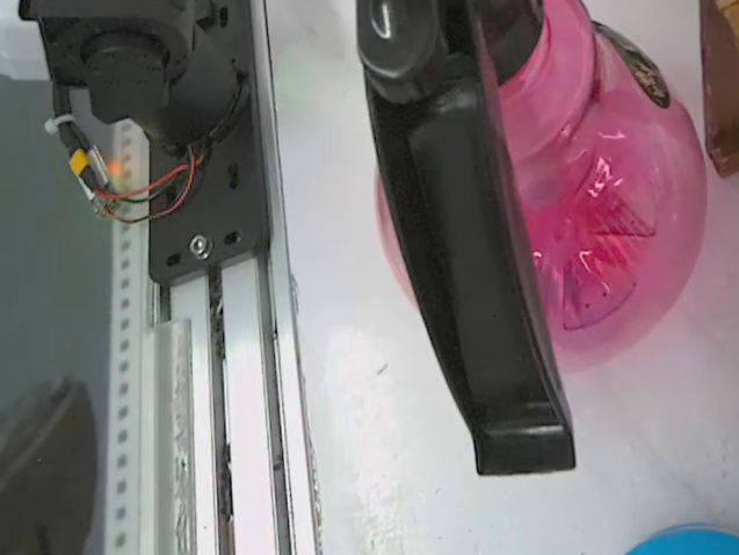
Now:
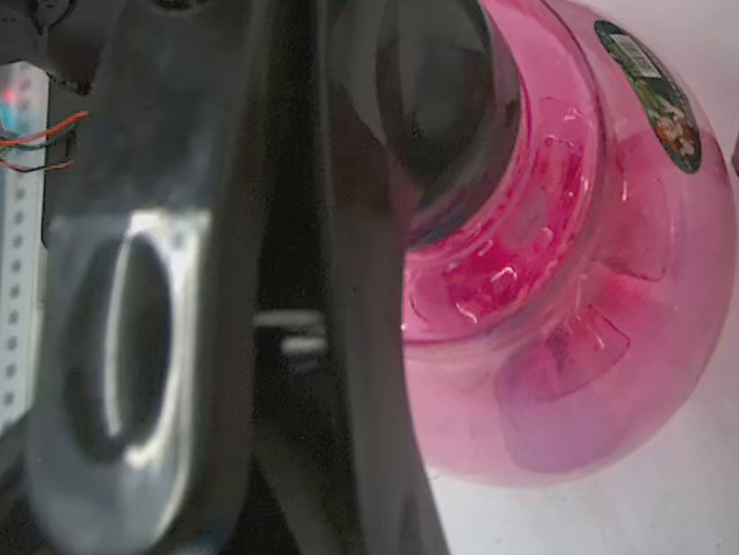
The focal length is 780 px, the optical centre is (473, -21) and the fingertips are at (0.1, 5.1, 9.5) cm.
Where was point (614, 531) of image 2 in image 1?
[640, 442]
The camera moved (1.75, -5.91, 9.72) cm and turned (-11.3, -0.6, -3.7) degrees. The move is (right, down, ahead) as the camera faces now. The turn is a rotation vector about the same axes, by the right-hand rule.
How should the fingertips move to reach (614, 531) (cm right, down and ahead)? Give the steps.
Match in image 1: (640, 442)
Lens distortion: small
Corrected for the turn = (640, 442) rotated by (11.3, 0.6, 3.7) degrees = (610, 263)
Parallax in y = 263 - 531 = -268 px
Pixels from centre = 263 - (-21) = 284 px
Depth = (focal length × move down - pixels from centre × move ahead) / parallax = (780 × (-5.91) - 284 × 9.72) / (-268) = (-4609.8 - 2760.48) / (-268) = -7370.28 / (-268) = 27.5 cm
Right of the camera ≈ 5.0 cm
Down from the camera ≈ 18.2 cm
From the fingertips = (right, down, depth) - fingertips = (5.0, 18.2, 27.5) - (0.1, 5.1, 9.5) = (4.9, 13.1, 18.0) cm
Between the fingers? no
